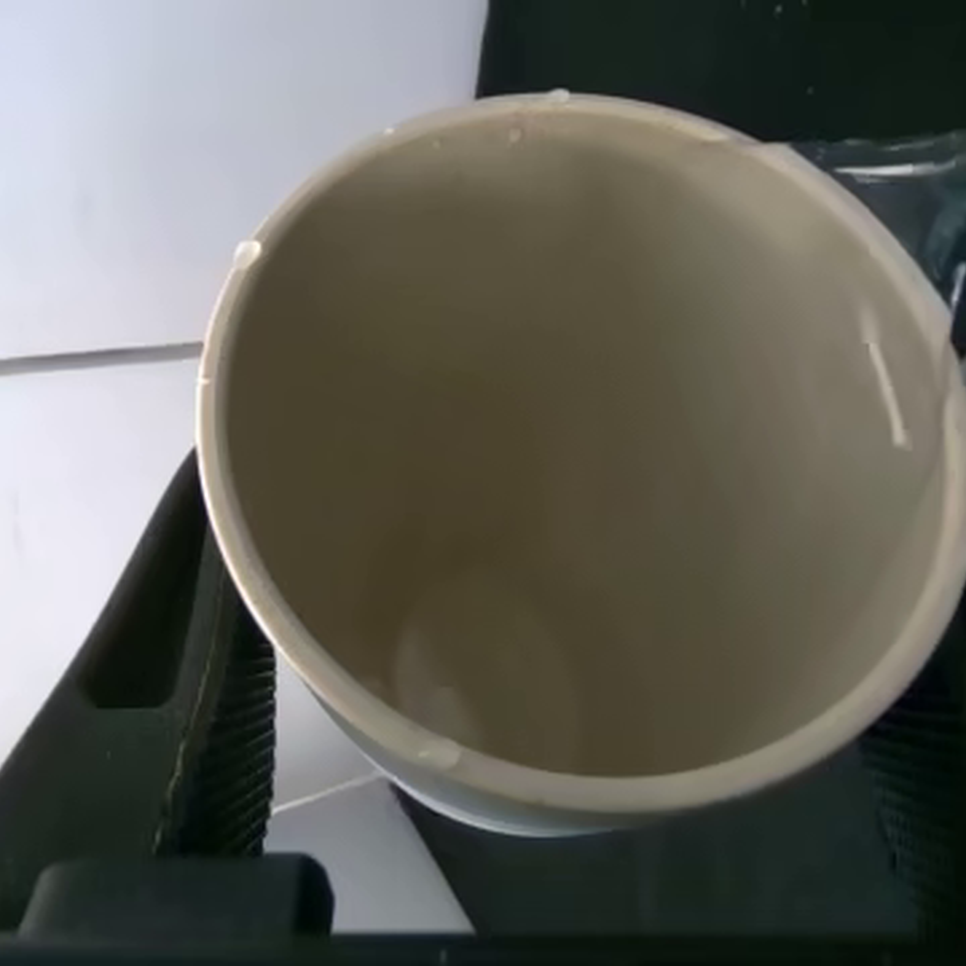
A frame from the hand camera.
Teleop here, how wide is the beige cup so I can set the jaws? Roughly is fine.
7 centimeters wide.
